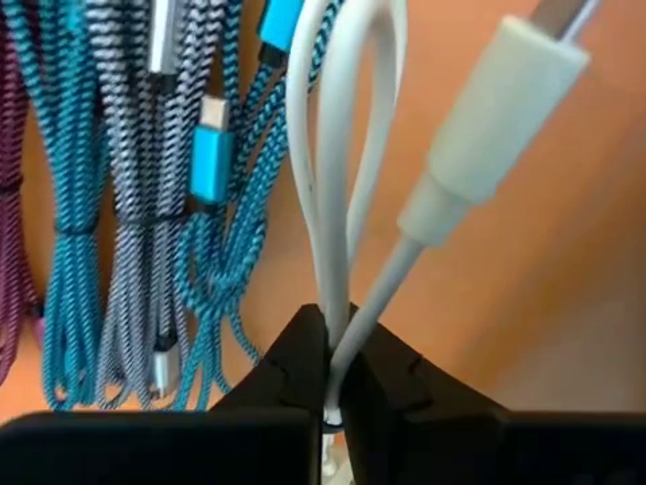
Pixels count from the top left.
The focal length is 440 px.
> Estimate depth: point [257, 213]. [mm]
120 millimeters
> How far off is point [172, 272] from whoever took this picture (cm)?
12.4 centimeters
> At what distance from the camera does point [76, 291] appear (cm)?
12.5 centimeters
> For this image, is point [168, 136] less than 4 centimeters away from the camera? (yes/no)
No
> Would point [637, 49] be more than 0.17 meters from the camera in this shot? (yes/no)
No
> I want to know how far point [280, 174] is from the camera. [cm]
12.2 centimeters
